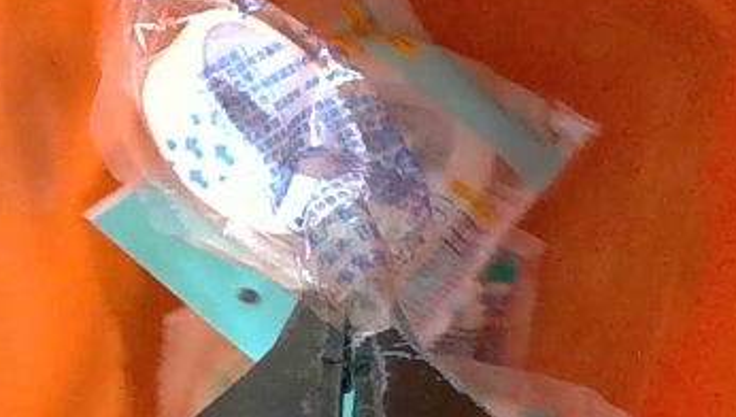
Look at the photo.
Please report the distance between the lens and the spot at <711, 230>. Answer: 23 cm
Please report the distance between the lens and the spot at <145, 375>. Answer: 26 cm
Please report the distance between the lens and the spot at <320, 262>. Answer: 13 cm
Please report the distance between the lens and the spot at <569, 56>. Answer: 24 cm
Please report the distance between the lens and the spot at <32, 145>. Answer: 19 cm
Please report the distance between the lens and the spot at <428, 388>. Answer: 10 cm
